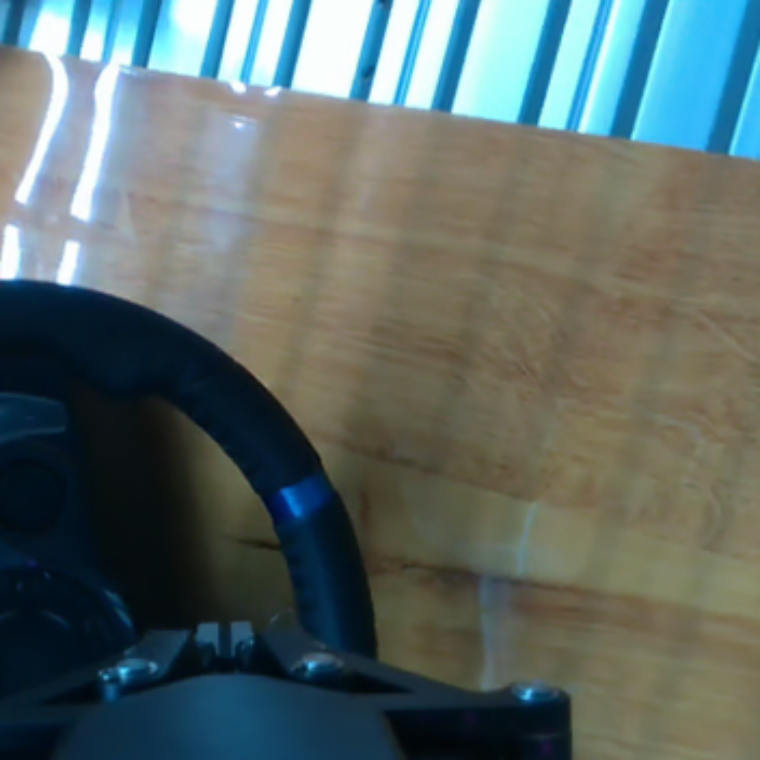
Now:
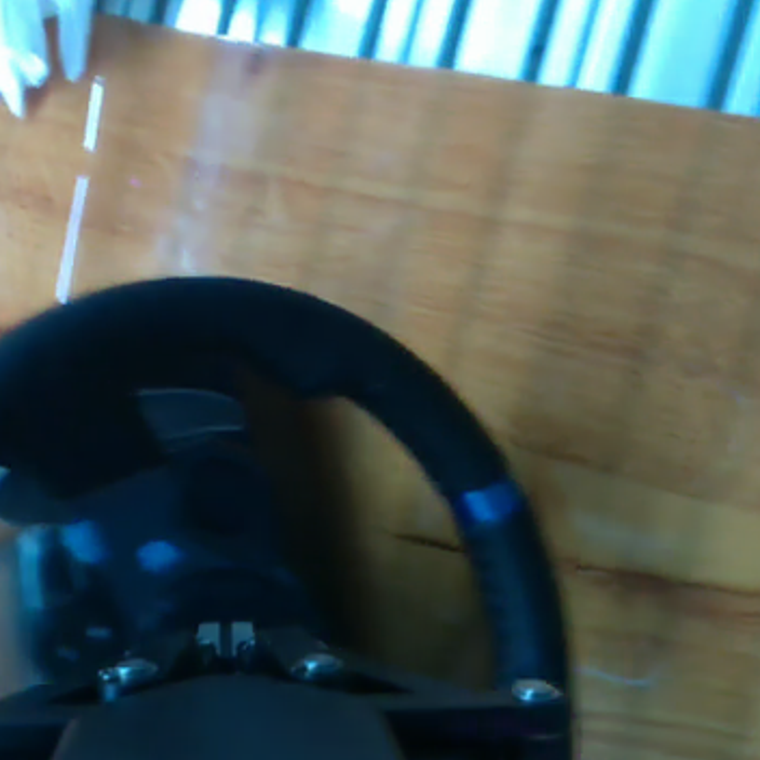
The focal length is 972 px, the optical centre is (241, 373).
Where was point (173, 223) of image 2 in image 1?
[27, 238]
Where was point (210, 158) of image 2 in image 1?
[61, 175]
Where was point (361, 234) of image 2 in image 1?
[205, 247]
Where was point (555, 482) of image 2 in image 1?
[389, 485]
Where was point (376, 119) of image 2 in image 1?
[217, 136]
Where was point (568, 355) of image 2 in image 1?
[398, 361]
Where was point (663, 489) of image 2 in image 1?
[487, 489]
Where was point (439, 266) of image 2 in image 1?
[278, 277]
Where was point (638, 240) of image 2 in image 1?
[458, 250]
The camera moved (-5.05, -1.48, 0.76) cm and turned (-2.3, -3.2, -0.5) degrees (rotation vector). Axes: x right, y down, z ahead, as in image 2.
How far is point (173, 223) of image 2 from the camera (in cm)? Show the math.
Same point in image 1: (27, 238)
Lens distortion: small
Without the rotation = (27, 238) rotated by (2.3, 3.2, 0.5) degrees = (83, 198)
Parallax in x = 83 - 173 = -90 px
Pixels from centre = 83 - 241 = -158 px
Depth = (focal length * move right - pixels from centre * move ahead) / parallax = (972 * (-5.05) - (-158) * 0.76) / (-90) = (-4908.6 - (-120.08)) / (-90) = -4788.52 / (-90) = 53.2 cm
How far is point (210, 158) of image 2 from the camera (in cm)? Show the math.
Same point in image 1: (61, 175)
Lens distortion: small
Without the rotation = (61, 175) rotated by (2.3, 3.2, 0.5) degrees = (117, 135)
Parallax in x = 117 - 210 = -93 px
Pixels from centre = 117 - 241 = -124 px
Depth = (focal length * move right - pixels from centre * move ahead) / parallax = (972 * (-5.05) - (-124) * 0.76) / (-93) = (-4908.6 - (-94.24)) / (-93) = -4814.36 / (-93) = 51.8 cm
